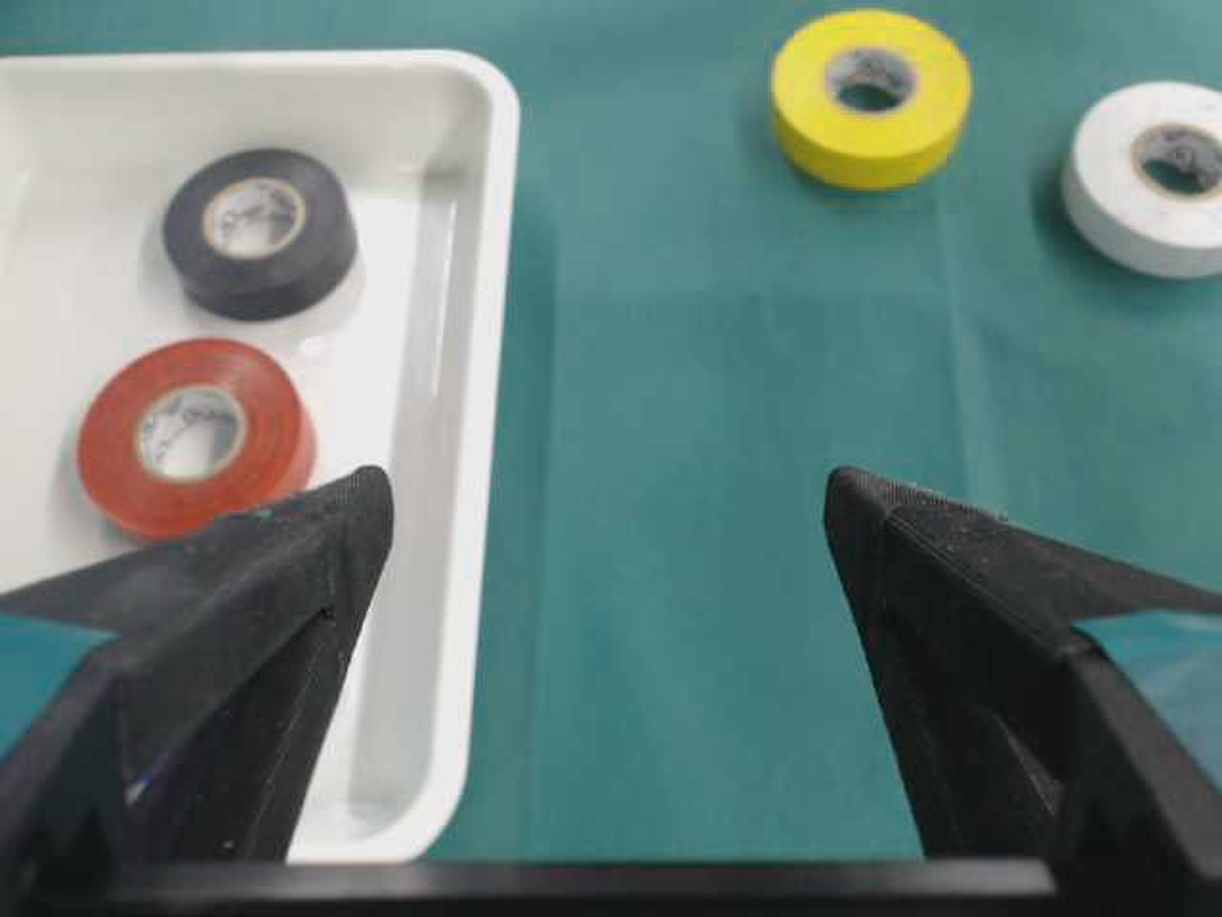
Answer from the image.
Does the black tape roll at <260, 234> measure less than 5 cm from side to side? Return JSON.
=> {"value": false}
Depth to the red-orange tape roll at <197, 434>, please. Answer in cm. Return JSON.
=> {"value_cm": 42.5}
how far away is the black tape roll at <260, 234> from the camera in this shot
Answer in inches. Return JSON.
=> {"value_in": 18.4}
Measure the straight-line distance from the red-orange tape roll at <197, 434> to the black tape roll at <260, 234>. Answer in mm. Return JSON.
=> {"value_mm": 89}
